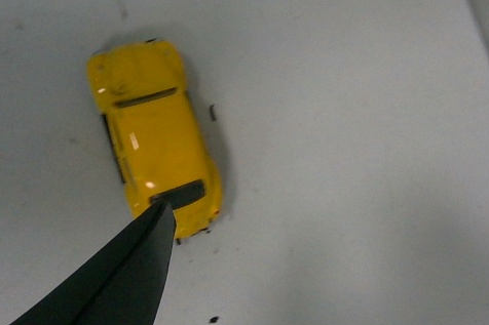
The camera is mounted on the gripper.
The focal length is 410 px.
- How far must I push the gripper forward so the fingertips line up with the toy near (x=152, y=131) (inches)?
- About 3.4 inches along the axis.
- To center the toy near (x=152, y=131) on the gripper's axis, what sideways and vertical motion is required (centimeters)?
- Move 7.2 centimeters left and 3.5 centimeters down.
